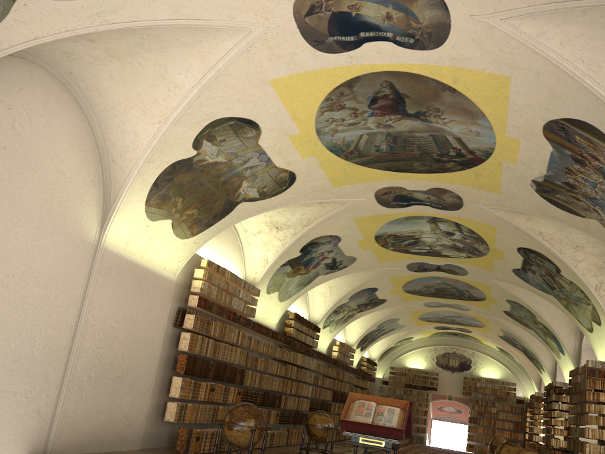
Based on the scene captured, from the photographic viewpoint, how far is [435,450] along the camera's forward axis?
33.5 meters

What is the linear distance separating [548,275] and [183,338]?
11.1 metres

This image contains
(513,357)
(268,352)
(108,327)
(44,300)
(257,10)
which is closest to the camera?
(257,10)

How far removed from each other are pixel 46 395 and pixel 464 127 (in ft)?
31.2

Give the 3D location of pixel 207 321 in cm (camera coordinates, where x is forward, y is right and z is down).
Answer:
(1537, -247, 247)

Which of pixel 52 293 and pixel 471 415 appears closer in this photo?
pixel 52 293

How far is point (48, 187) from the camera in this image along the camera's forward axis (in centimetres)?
1058

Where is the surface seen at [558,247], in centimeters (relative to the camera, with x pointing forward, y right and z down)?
(1575, 689, 55)

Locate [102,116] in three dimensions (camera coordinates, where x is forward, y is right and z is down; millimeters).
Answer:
(11425, -3850, -2125)

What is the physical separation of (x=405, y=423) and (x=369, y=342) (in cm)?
2462

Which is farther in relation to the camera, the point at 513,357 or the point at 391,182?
the point at 513,357

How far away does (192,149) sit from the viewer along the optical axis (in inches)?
480

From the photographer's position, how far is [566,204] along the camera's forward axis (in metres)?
12.8

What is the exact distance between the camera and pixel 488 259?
2025 centimetres

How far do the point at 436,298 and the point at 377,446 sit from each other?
18547 millimetres

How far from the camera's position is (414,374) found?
133ft

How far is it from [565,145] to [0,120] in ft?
31.7

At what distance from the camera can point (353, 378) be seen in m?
33.2

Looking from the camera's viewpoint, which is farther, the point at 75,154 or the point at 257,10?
the point at 75,154

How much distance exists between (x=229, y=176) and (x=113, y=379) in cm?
513

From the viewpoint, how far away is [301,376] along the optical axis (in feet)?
77.4

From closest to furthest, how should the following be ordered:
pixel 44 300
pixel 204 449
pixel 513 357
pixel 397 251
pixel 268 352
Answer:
pixel 44 300, pixel 204 449, pixel 268 352, pixel 397 251, pixel 513 357

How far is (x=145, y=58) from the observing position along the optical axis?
10.2 metres
